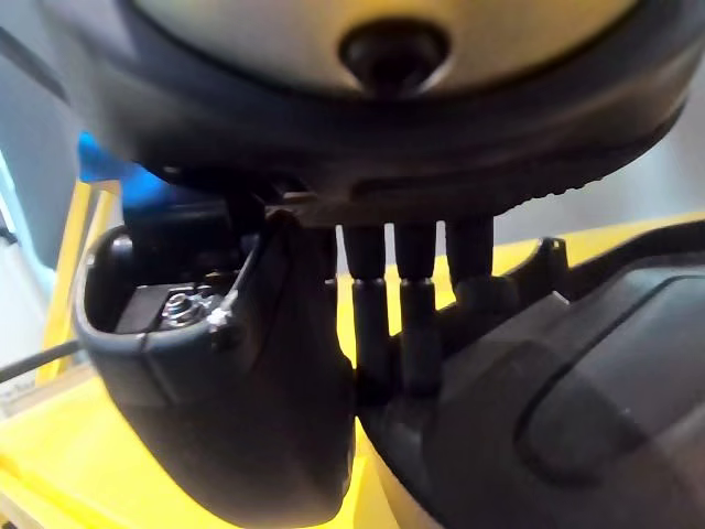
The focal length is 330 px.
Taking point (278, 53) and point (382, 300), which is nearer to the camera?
point (278, 53)

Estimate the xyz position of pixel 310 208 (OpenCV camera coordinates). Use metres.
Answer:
(-0.011, -0.014, 0.077)

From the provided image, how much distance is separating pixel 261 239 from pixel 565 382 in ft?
0.339

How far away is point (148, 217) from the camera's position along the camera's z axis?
0.060 meters

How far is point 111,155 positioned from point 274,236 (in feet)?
0.108

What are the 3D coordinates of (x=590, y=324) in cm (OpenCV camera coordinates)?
(9.2, 2.2, 13.2)

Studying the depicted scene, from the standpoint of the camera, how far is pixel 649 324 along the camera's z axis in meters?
0.126

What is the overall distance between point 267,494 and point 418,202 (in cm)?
7.1

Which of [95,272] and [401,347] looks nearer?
[95,272]

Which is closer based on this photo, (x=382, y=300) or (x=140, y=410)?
(x=140, y=410)

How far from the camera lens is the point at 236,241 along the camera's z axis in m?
0.061

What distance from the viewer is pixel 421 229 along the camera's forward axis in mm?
93

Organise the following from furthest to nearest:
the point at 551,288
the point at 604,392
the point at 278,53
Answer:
the point at 551,288
the point at 604,392
the point at 278,53

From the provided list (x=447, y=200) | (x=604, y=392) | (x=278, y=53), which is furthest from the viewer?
(x=604, y=392)

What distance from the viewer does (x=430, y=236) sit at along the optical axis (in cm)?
9.5

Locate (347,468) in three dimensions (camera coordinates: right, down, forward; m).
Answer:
(-0.003, 0.053, 0.090)

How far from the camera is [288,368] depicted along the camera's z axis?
0.067 m

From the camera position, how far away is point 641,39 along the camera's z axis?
0.144ft

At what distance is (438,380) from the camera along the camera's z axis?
0.332ft

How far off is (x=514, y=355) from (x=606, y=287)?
78mm

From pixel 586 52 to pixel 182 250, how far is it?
70 millimetres

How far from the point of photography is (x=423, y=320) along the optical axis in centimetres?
9.8

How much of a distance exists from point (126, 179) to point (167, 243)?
0.016m
